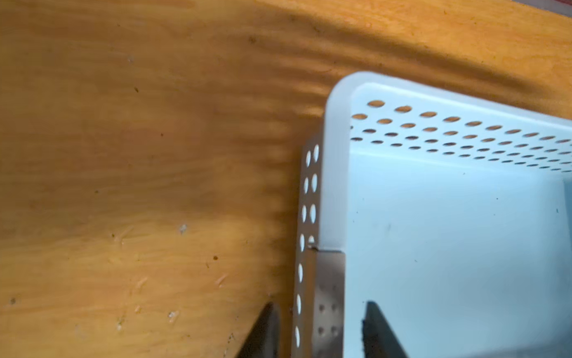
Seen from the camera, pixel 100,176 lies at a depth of 15.7 centimeters.
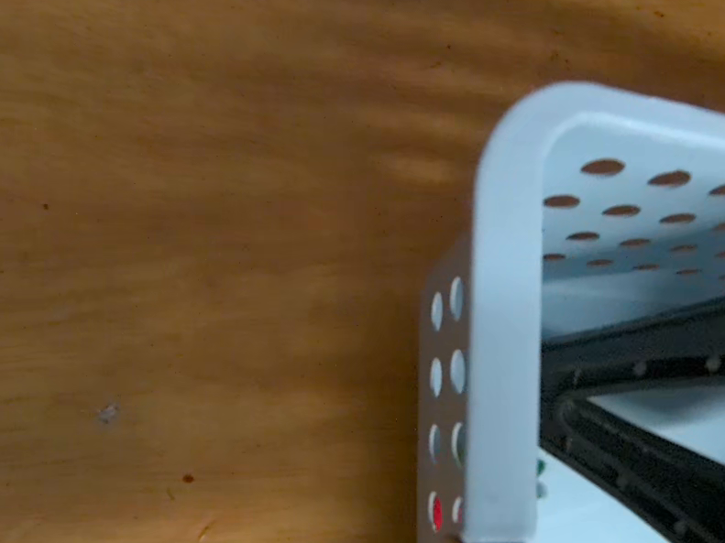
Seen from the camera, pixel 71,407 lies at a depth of 16.3 centimeters.
